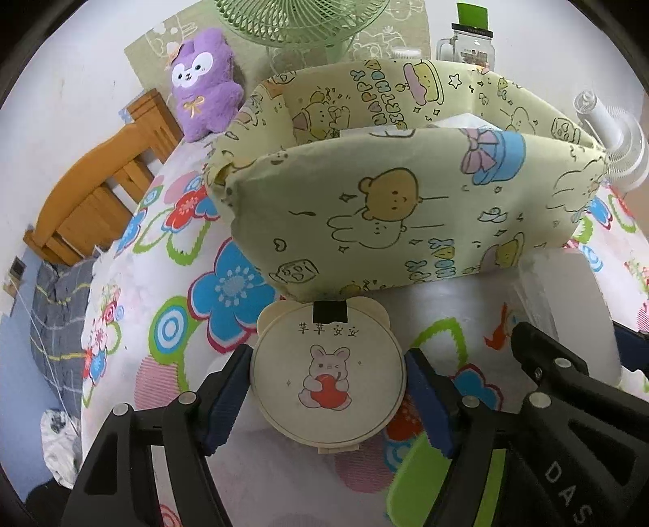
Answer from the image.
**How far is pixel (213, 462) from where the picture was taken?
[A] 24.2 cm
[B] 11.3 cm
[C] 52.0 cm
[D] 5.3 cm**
[B]

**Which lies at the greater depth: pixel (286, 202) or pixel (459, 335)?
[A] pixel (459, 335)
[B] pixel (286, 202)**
[A]

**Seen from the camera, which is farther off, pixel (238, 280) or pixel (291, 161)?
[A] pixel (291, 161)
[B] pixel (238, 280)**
[B]

